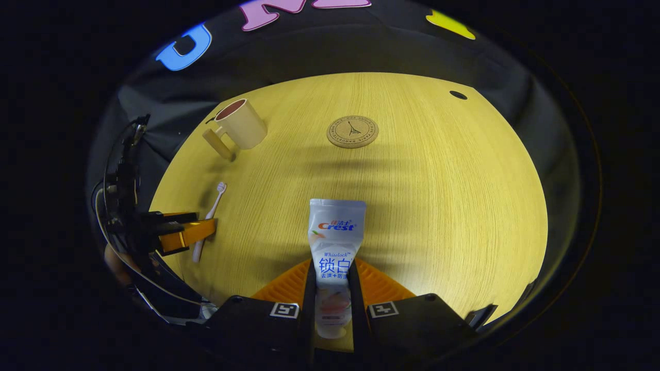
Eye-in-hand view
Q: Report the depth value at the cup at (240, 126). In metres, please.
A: 0.25 m.
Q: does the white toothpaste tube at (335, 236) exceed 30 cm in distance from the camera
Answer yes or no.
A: No.
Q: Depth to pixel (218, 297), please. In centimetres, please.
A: 17 cm.
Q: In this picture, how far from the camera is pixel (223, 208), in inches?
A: 10 in.
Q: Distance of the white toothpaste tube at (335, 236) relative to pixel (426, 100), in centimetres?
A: 38 cm.
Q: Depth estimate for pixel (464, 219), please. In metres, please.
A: 0.16 m.
